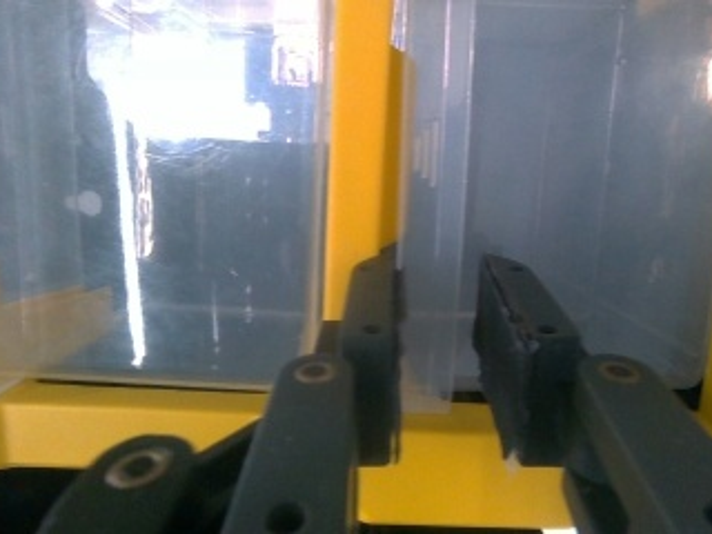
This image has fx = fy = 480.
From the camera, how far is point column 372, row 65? 9.6 cm.
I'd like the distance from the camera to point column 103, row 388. 10.0 cm.
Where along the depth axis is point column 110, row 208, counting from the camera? 12.2 cm.
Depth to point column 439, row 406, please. 8.8 cm.
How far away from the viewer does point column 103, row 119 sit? 12.0 cm.
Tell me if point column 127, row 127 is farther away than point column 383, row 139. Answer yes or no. Yes.
